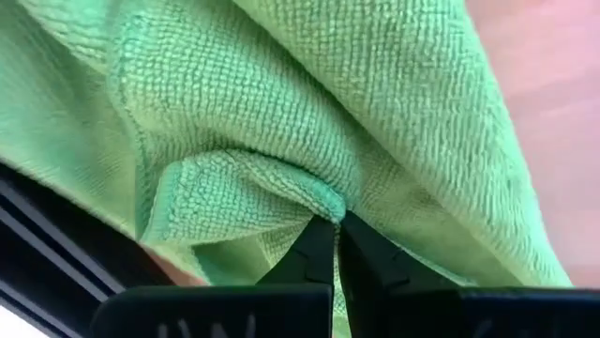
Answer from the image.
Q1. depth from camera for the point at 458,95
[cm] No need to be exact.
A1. 8

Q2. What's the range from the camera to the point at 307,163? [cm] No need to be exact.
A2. 10

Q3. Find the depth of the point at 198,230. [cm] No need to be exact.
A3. 10

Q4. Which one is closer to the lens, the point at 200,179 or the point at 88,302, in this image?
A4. point at 200,179

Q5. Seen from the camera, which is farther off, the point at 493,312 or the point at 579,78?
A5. point at 579,78

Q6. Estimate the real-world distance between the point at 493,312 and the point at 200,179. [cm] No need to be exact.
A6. 9

